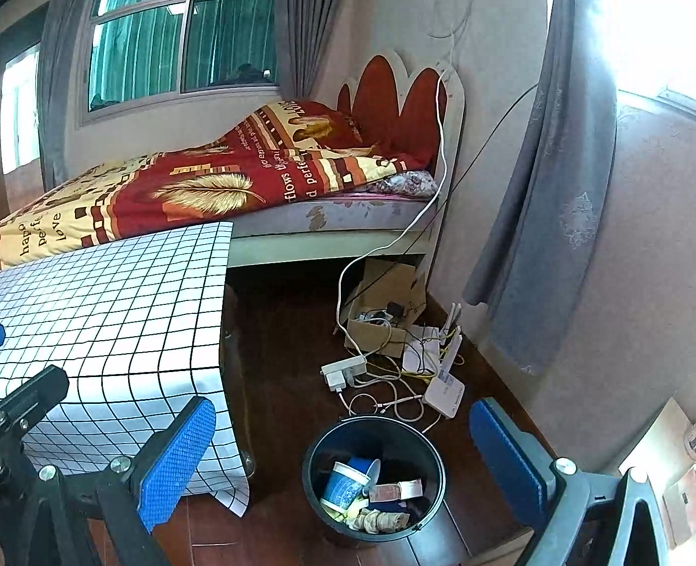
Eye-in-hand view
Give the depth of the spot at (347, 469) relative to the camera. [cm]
Around 47.5 cm.

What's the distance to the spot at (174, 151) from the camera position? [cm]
Depth: 171.8 cm.

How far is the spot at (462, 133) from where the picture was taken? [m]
I'd estimate 0.920 m.

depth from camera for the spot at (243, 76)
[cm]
Approximately 183.3 cm.

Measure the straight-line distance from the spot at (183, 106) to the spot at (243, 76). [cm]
~50.2 cm

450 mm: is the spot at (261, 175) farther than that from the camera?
yes

